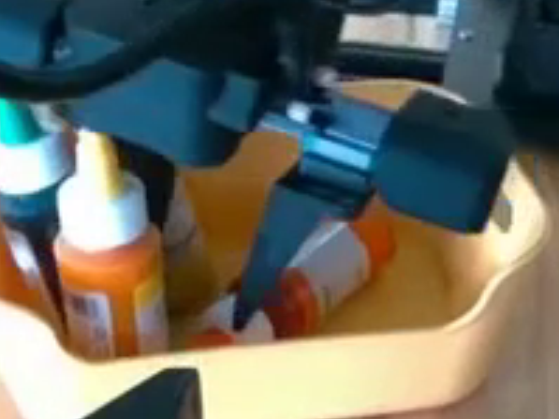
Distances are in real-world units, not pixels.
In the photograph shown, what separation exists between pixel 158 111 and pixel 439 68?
0.375 meters

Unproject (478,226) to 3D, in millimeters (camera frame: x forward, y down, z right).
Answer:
(280, 5, 62)

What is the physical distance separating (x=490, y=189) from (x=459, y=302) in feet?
0.423

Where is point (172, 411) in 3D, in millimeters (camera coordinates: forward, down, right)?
(93, 21, -11)

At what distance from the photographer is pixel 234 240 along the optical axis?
0.427 metres

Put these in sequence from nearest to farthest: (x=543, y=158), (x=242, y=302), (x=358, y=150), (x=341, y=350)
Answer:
(x=358, y=150)
(x=341, y=350)
(x=242, y=302)
(x=543, y=158)

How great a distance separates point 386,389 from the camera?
0.328 m

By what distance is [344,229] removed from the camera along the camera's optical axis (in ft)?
1.247

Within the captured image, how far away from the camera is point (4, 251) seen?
1.057 feet

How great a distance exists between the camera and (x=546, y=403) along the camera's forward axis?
350 millimetres

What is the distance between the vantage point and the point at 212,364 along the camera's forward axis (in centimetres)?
29.7

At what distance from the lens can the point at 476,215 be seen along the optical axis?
10.96 inches

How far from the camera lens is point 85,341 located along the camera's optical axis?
313 mm

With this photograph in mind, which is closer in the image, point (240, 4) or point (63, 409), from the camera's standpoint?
point (240, 4)

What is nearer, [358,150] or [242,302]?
[358,150]

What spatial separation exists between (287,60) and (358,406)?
135 millimetres

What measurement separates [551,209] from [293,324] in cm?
18.6

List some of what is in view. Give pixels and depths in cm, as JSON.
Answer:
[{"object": "bowl", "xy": [273, 383], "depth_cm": 31.1}]
